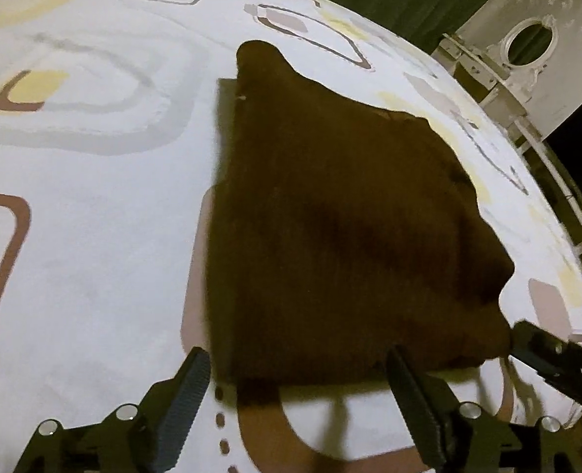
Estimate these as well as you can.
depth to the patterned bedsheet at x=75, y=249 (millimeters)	116
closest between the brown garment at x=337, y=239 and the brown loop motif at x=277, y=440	brown loop motif
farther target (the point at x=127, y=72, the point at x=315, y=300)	point at x=127, y=72
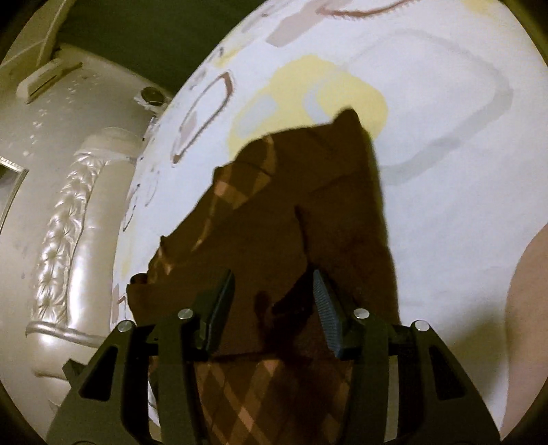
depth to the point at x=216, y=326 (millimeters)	72
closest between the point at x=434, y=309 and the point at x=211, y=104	point at x=434, y=309
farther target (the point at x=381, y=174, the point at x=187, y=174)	point at x=187, y=174
